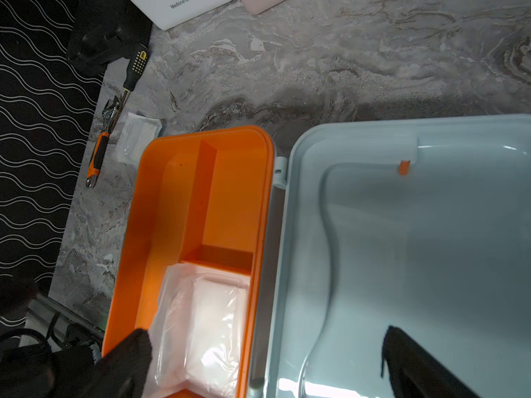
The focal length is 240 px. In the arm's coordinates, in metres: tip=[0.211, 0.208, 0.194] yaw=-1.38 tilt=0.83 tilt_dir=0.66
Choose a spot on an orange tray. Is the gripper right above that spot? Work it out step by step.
Orange tray: at (199, 208)
Going straight down, the gripper lands at: (326, 313)
Gap right in the image ≈ -0.113 m
Gap up in the image ≈ 0.081 m
Image right, in the arm's axes = (cos(yaw), sin(yaw)) = (cos(-1.38), sin(-1.38)) = (0.190, -0.982)
Image up, in the arm's axes = (-sin(yaw), cos(yaw)) = (0.982, 0.190)
Move = gap right * image right + gap up * image up = -0.113 * (0.190, -0.982) + 0.081 * (0.982, 0.190) = (0.058, 0.126) m
New position = tip + move = (0.211, 0.208) + (0.058, 0.126) = (0.269, 0.334) m
Length of the move = sqrt(0.058^2 + 0.126^2) = 0.139 m
Lined up (within 0.02 m)? 0.139 >= 0.02, so no
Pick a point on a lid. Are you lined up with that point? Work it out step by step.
Lid: at (435, 235)
Going straight down, the gripper lands at: (326, 313)
Gap right in the image ≈ 0.075 m
Gap up in the image ≈ 0.050 m
Image right, in the arm's axes = (cos(yaw), sin(yaw)) = (cos(-1.38), sin(-1.38)) = (0.190, -0.982)
Image up, in the arm's axes = (-sin(yaw), cos(yaw)) = (0.982, 0.190)
Move = gap right * image right + gap up * image up = 0.075 * (0.190, -0.982) + 0.050 * (0.982, 0.190) = (0.063, -0.064) m
New position = tip + move = (0.211, 0.208) + (0.063, -0.064) = (0.274, 0.144) m
Length of the move = sqrt(0.063^2 + (-0.064)^2) = 0.090 m
Lined up (within 0.02 m)? 0.090 >= 0.02, so no
